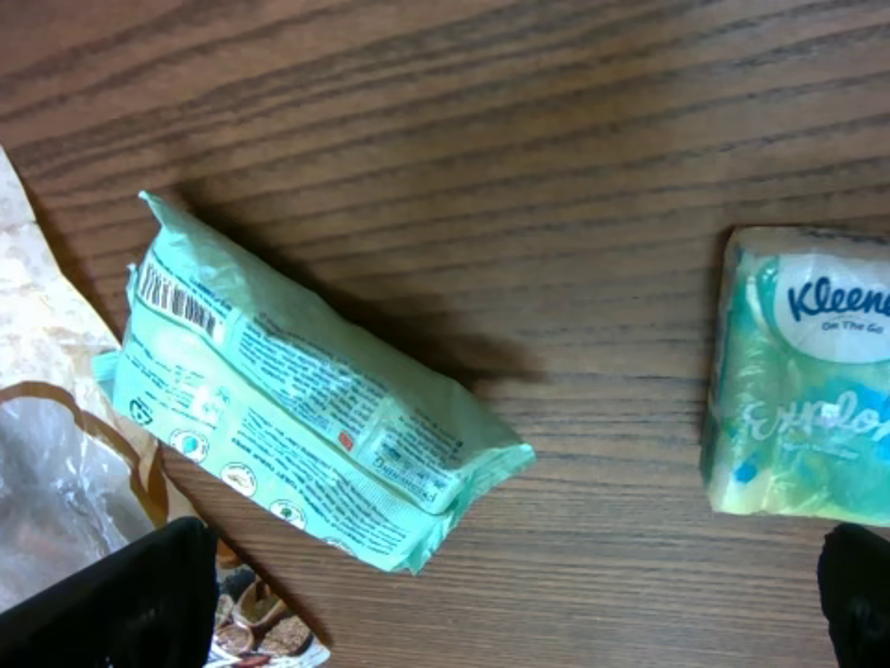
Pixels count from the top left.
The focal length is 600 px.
In the robot's wrist image, does the tool tip move up or down to aim at the small teal-and-white Kleenex tissue pack located at (848,305)?
up

For a straight-on approach to the barcode, what lateral and vertical repositioning does the gripper need first? No need to be exact.
10 cm left; 1 cm up

Determine the left-right offset of the small teal-and-white Kleenex tissue pack located at (848,305) from the fingertips. No need to be exact.
7 cm right

How far forward until the jaws are level with the small teal-and-white Kleenex tissue pack located at (848,305)? No need to be exact.
about 5 cm

What's the approach distance from the fingertips to the barcode? No need to be exact.
about 8 cm

